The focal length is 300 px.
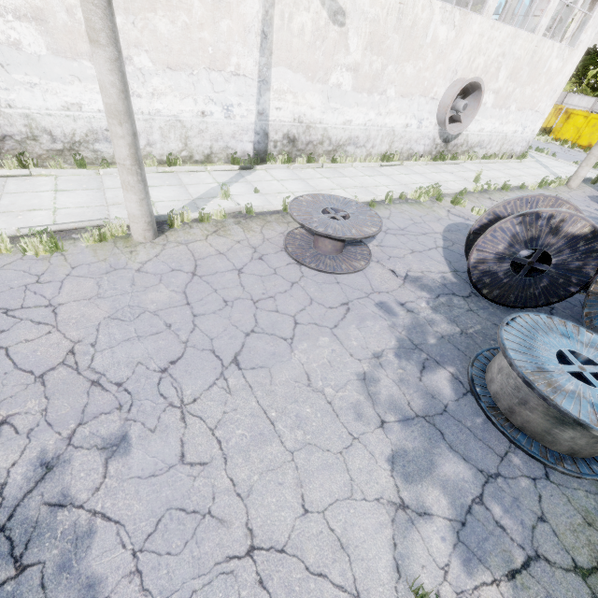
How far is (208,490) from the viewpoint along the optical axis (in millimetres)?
3037

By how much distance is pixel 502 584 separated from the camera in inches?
110

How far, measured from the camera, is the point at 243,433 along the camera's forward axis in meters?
3.52

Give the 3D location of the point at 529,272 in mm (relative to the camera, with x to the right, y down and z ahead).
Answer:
(4565, -528, 5926)

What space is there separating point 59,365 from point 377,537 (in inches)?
166

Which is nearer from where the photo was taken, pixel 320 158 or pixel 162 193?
pixel 162 193

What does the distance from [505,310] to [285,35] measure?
9.84 meters

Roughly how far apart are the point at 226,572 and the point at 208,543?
0.90 feet

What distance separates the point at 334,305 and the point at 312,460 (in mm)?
2785

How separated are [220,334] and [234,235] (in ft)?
9.94

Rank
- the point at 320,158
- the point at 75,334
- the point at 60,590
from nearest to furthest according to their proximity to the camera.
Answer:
the point at 60,590 < the point at 75,334 < the point at 320,158

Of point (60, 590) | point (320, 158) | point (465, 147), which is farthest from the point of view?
point (465, 147)

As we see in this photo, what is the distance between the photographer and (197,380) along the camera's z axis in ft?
13.0

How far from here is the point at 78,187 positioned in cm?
758

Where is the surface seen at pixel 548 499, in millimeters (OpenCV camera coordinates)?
(2873, 2312, 3449)

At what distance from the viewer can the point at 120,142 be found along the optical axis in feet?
16.3

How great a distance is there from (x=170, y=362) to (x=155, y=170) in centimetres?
725

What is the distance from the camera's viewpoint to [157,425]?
11.3 feet

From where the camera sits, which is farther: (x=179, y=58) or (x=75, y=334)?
(x=179, y=58)

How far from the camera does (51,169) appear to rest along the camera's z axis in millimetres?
7805

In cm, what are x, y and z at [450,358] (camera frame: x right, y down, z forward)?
(250, 98, 493)

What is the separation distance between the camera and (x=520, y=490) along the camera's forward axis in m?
3.48

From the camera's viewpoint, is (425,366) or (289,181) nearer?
(425,366)
